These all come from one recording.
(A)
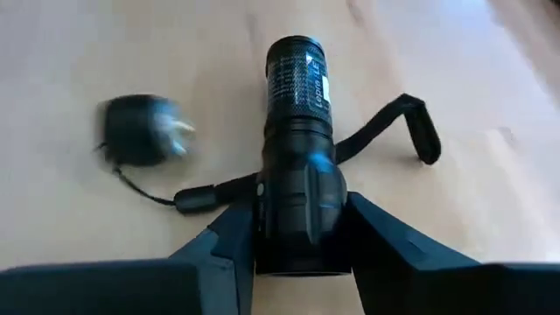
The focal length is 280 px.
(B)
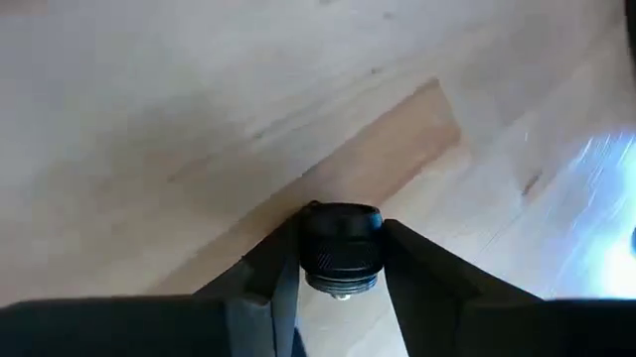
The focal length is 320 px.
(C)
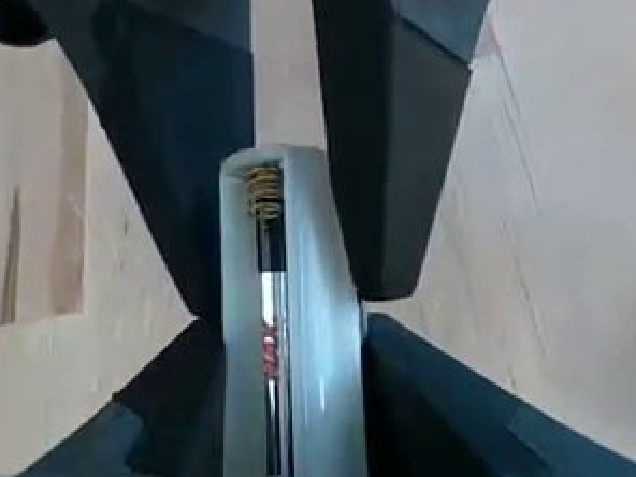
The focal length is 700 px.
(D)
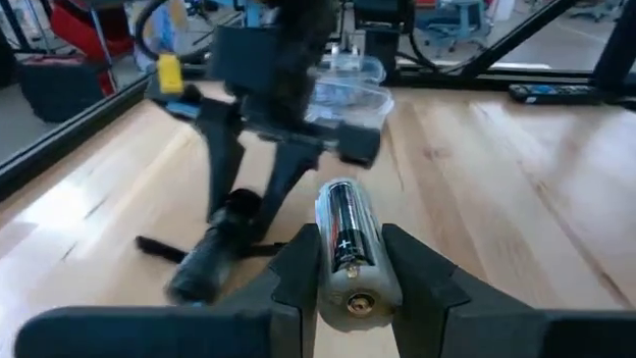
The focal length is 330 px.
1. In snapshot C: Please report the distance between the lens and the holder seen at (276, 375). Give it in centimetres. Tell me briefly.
It's roughly 8.8 centimeters from the lens.
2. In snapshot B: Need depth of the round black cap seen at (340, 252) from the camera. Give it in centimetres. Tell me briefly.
9.6 centimeters.
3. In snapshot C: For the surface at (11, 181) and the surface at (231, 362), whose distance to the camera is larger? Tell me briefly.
the surface at (11, 181)
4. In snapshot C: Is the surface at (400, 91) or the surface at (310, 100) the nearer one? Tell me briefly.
The surface at (400, 91) is the nearer one.
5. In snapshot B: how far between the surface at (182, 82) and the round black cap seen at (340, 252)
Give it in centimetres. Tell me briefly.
I get 6.8 centimeters.
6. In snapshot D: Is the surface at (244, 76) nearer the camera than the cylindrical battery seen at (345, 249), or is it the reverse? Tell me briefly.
The cylindrical battery seen at (345, 249).
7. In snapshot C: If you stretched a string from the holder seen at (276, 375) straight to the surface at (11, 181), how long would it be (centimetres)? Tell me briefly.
Roughly 16.5 centimeters in a straight line.
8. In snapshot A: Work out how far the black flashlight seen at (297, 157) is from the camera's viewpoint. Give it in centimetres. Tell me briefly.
Roughly 9.3 centimeters.
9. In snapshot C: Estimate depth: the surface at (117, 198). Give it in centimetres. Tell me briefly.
About 20.7 centimeters from the camera.
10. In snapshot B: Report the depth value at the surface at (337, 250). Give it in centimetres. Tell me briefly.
Maybe 9.6 centimeters.
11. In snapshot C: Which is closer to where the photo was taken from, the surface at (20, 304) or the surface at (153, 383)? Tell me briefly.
Looks like the surface at (153, 383).
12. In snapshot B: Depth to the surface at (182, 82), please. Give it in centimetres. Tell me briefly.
The camera is 9.4 centimeters from the surface at (182, 82).
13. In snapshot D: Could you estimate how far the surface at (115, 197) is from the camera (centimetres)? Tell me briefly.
29.5 centimeters, roughly.
